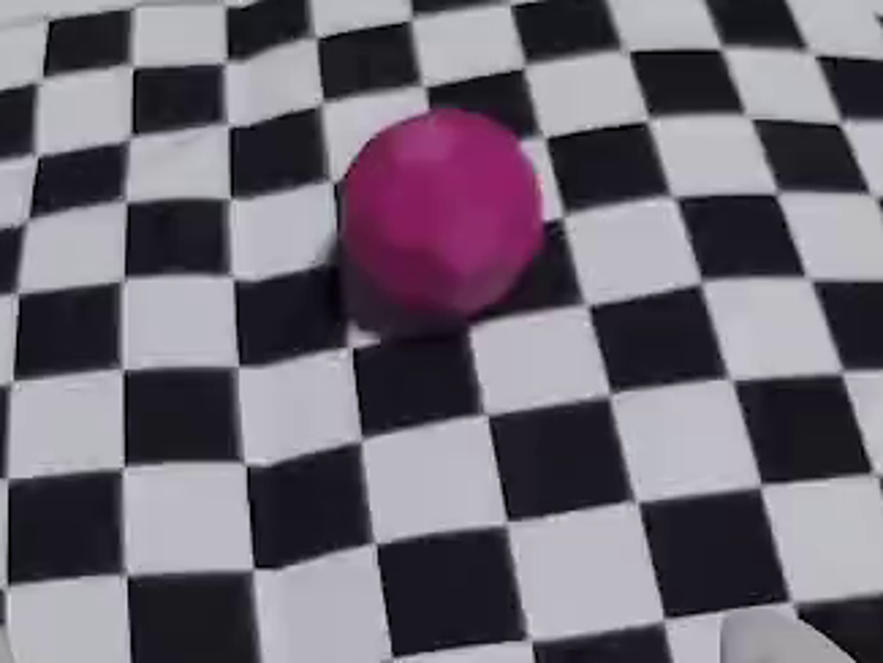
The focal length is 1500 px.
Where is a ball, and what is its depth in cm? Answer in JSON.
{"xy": [444, 207], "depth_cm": 22.7}
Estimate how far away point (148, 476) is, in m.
0.229
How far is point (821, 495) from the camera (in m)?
0.233
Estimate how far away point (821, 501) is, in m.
0.232
